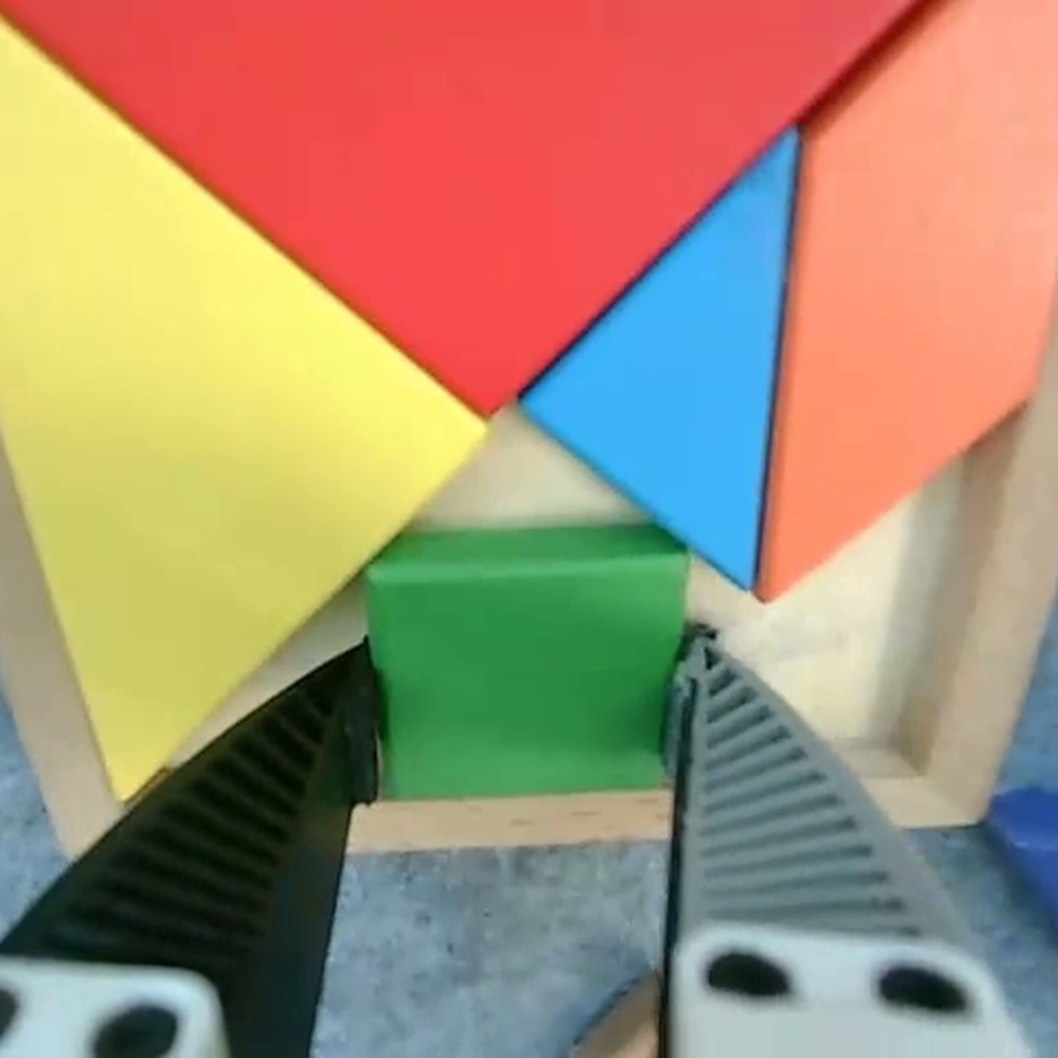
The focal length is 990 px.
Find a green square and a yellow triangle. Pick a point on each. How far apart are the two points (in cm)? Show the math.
Green square: at (523, 644), depth ~ 10.9 cm
Yellow triangle: at (219, 441), depth ~ 9.6 cm
Gap in the image plane ~ 3.7 cm
Depth gap = 10.9 - 9.6 = 1.3 cm
Straight-line distance = sqrt(gap in the image plane**2 + depth gap**2) = sqrt(3.7**2 + 1.3**2) = 3.9 cm
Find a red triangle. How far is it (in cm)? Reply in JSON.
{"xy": [474, 166], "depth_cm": 8.3}
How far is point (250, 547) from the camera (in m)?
0.102
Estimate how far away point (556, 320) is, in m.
0.090
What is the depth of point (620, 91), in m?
0.080
